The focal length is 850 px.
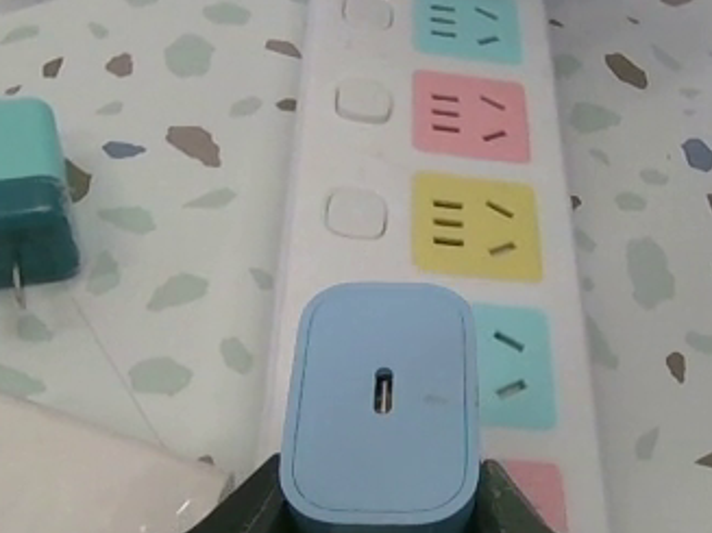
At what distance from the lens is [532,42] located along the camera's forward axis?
0.895ft

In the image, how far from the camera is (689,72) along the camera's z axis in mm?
322

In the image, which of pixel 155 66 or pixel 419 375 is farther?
pixel 155 66

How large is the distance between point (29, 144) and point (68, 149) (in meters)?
0.036

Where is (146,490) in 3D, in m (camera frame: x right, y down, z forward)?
(-0.042, 0.045, 0.171)

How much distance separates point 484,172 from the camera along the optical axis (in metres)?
0.234

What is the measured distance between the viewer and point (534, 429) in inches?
7.37

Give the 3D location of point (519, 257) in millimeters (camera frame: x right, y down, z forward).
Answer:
(42, -2, 217)

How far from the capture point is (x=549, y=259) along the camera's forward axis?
0.218 meters

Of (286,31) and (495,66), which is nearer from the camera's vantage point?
(495,66)

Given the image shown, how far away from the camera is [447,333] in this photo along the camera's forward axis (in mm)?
128

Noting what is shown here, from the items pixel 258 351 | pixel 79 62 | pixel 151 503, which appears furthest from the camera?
pixel 79 62

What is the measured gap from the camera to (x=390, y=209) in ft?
0.730

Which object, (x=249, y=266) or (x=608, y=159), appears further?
(x=608, y=159)

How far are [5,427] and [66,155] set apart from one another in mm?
108

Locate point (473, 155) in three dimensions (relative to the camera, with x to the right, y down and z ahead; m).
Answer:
(0.033, -0.031, 0.238)

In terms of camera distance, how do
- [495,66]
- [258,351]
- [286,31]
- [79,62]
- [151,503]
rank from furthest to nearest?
[286,31] > [79,62] > [495,66] > [258,351] > [151,503]

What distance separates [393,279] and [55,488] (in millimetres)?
89

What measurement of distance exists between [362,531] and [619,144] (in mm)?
219

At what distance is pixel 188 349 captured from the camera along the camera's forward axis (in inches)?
8.88

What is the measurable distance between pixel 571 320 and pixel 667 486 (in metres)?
0.053

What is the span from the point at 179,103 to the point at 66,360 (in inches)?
3.86

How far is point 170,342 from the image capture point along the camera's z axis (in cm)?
22.6
